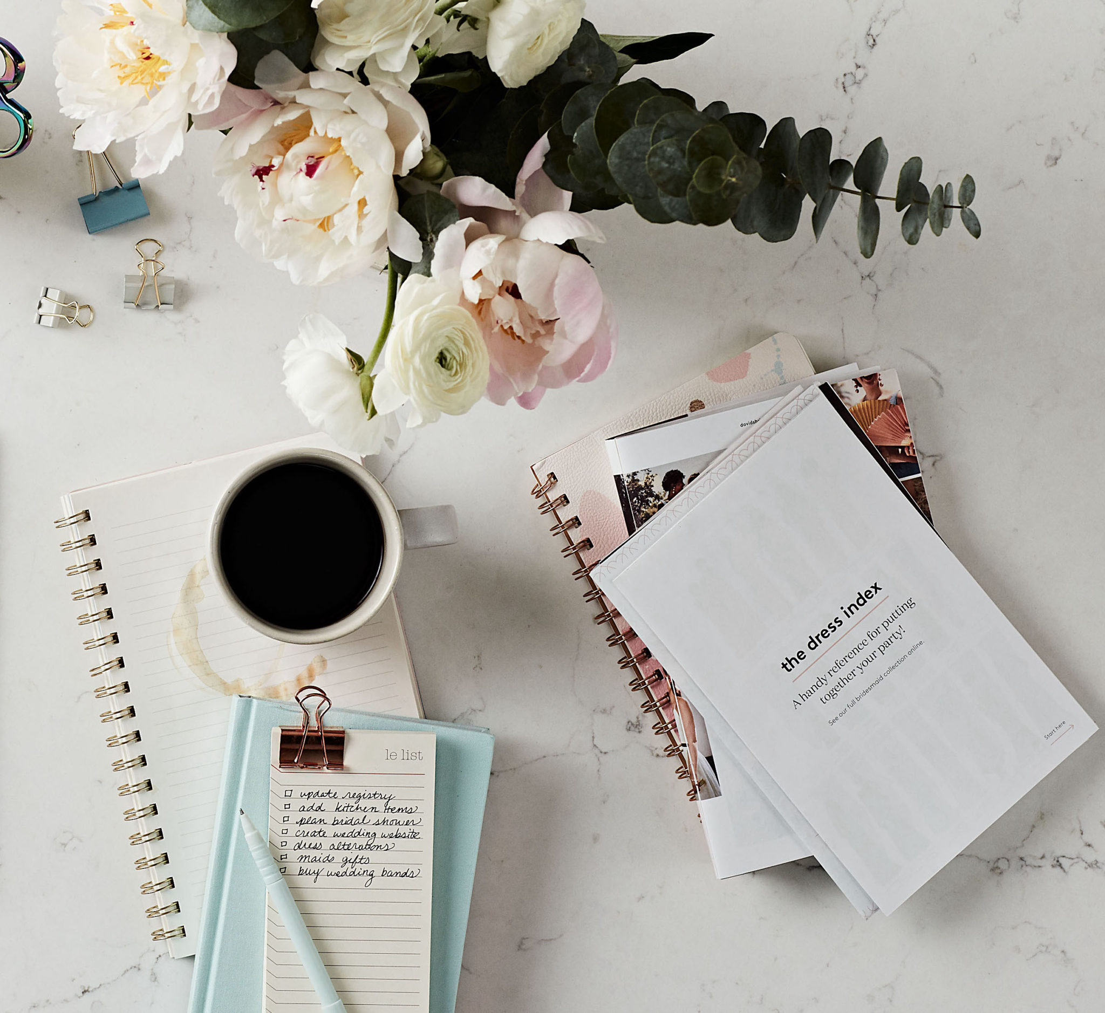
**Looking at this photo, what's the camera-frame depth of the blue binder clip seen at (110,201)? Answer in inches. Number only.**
25.7

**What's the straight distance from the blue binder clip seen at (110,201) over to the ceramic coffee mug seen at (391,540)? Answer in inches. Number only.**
8.6

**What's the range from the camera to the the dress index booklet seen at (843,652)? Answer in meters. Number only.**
0.657

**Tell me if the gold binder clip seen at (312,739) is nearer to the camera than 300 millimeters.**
no

